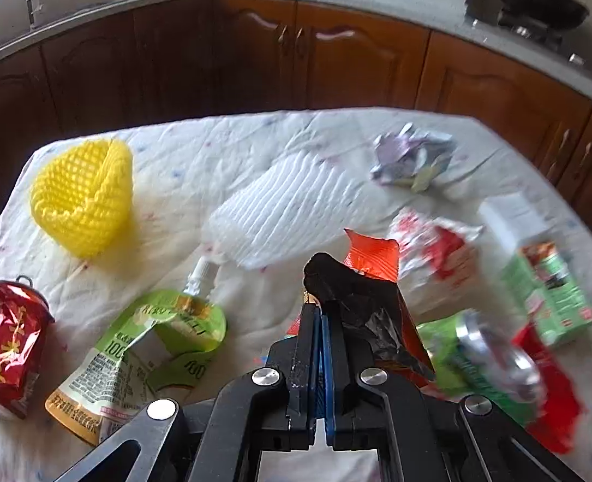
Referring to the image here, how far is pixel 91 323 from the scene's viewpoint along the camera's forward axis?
0.201m

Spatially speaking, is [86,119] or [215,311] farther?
[86,119]

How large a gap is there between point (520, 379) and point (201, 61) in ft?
4.717

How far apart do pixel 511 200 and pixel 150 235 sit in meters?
0.336

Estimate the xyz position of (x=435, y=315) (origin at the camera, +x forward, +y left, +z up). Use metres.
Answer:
(0.218, -0.097, -0.053)

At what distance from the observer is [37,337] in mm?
159

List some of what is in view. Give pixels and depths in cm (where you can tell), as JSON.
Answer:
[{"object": "yellow foam net", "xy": [83, 195]}, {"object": "green pouch", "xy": [141, 359], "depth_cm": 16.2}, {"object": "red snack wrapper", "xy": [370, 282], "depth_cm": 11.4}, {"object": "crushed red can", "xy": [4, 348]}, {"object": "white foam net", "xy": [288, 206]}]

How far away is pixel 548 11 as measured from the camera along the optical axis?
1.842 feet

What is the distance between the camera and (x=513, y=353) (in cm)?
12.5

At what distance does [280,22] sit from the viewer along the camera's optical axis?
959 mm

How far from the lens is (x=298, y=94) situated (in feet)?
3.594

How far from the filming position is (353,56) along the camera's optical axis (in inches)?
34.31

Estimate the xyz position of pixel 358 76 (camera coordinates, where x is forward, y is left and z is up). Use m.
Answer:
(0.901, -0.180, 0.487)

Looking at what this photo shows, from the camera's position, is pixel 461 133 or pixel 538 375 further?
pixel 461 133

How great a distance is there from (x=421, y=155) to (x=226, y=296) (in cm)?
20.4

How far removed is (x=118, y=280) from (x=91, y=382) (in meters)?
0.101

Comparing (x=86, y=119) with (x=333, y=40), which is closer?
(x=333, y=40)

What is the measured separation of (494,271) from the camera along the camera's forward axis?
247 millimetres
